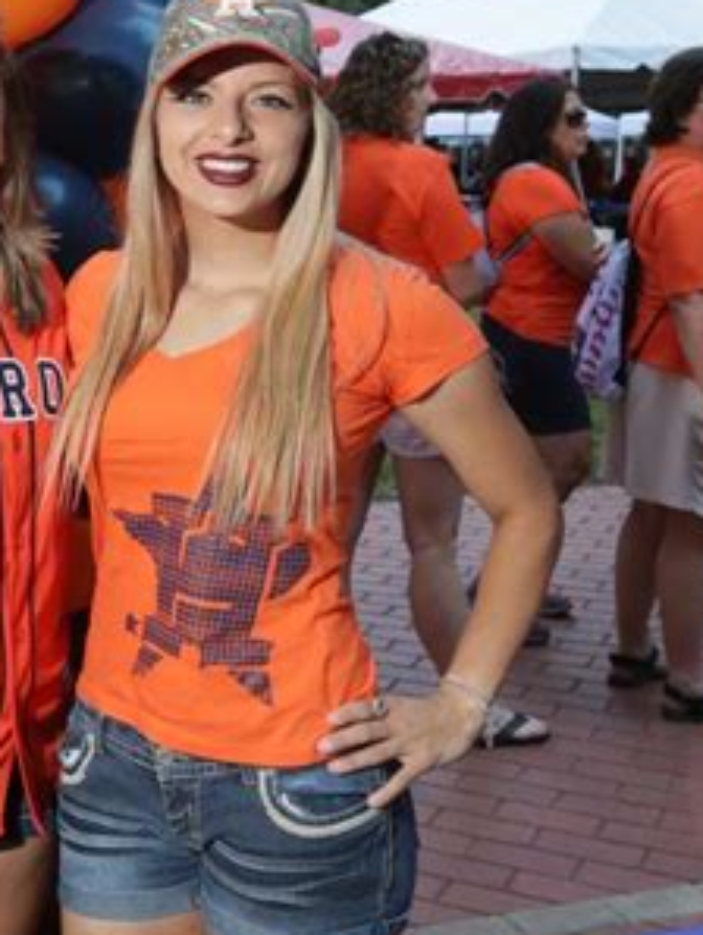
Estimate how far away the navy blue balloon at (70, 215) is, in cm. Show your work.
Edges: (38, 153), (69, 277)
Real size ≈ 21.0 cm
Apparent size = sqrt((69 - 38)^2 + (277 - 153)^2) = 128 px
Focal length ≈ 1580 px
Distance = focal length * real size / apparent size = 1580 * 21.0 / 128 = 259.2 cm
